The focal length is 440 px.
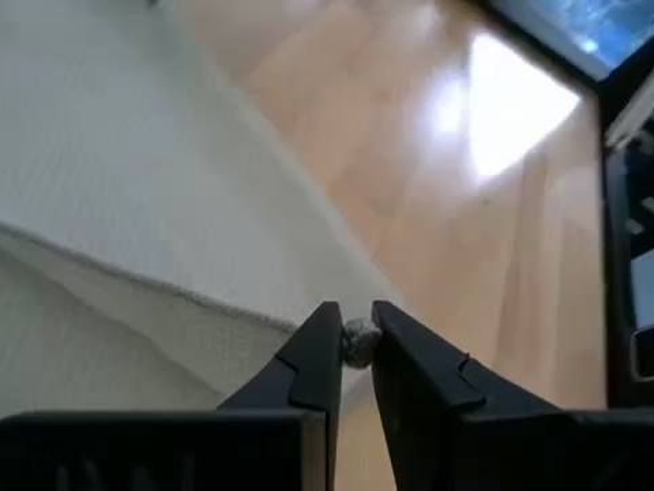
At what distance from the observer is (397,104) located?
1.271ft

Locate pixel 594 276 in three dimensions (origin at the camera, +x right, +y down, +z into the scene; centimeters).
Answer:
(22.7, 2.6, 38.3)

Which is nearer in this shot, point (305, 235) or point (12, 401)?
point (12, 401)

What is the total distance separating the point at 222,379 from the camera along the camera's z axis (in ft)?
0.640

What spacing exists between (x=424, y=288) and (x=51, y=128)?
0.758 ft

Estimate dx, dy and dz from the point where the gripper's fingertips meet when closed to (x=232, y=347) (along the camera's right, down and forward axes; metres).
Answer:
(-0.050, 0.028, 0.095)

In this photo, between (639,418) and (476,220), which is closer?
(639,418)

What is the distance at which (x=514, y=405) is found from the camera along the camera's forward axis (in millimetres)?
61

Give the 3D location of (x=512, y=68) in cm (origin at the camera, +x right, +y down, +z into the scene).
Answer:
(23.1, -22.0, 55.9)

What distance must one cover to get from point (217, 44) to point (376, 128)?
136 mm

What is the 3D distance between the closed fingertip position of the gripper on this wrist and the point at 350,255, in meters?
0.160

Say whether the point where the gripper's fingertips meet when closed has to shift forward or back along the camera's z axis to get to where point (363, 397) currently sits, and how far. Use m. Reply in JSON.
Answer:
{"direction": "forward", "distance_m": 0.111}

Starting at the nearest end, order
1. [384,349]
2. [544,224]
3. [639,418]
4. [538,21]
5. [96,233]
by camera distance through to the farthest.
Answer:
[639,418] < [384,349] < [96,233] < [544,224] < [538,21]

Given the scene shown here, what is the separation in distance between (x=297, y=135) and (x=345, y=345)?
23.6 cm

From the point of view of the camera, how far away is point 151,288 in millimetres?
202

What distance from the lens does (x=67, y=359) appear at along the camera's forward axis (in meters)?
0.171

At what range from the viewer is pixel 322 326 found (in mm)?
89

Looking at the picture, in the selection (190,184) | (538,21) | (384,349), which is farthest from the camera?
(538,21)

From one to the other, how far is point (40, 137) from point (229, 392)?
0.526 ft

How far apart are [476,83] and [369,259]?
1.021 feet

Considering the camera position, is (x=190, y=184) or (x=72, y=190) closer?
(x=72, y=190)

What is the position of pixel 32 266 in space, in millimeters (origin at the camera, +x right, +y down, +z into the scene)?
(-127, 9, 184)

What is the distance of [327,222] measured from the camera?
27.4 centimetres

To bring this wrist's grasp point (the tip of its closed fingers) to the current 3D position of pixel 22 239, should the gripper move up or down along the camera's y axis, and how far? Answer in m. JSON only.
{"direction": "up", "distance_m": 0.023}

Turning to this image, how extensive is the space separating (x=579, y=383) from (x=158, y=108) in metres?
0.325

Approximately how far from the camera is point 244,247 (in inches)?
9.33

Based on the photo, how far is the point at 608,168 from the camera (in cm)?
50.4
